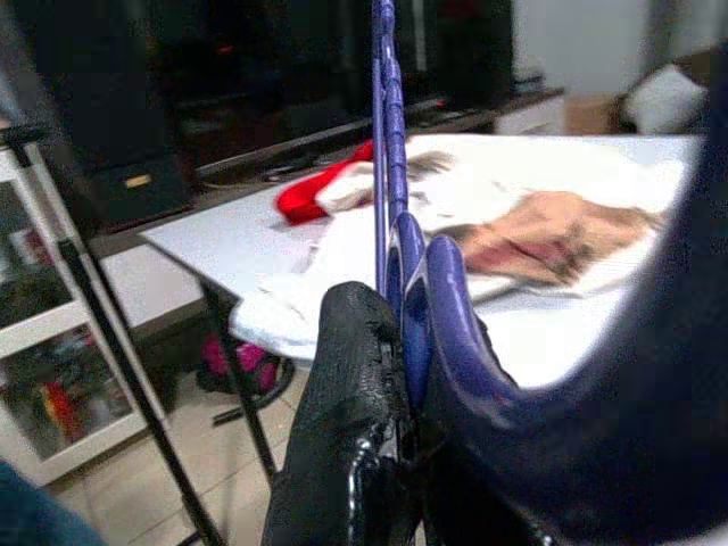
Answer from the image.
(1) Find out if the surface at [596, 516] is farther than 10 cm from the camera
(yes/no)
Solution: No.
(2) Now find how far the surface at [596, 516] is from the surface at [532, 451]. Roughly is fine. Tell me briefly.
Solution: Somewhere around 1 cm.
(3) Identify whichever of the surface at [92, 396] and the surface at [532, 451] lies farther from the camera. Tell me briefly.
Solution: My answer is the surface at [92, 396].
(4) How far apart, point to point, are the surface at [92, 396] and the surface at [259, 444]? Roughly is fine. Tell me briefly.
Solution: 60 cm or so.
